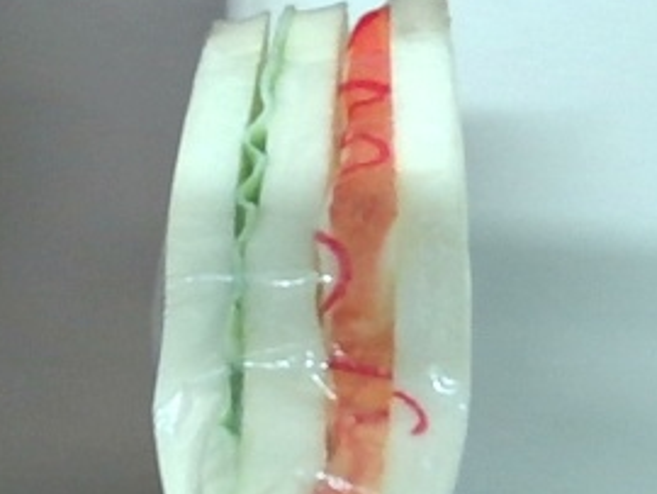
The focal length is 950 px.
**Question:** How far is the spot at 181,229 from me, looking through this camera?
**Answer:** 0.150 m

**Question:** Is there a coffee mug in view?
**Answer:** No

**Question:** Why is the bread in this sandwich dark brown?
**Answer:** The bread isn't dark brown; it is white.

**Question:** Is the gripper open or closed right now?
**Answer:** Can't tell, no gripper visible

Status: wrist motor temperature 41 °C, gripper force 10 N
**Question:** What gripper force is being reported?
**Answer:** 10 N

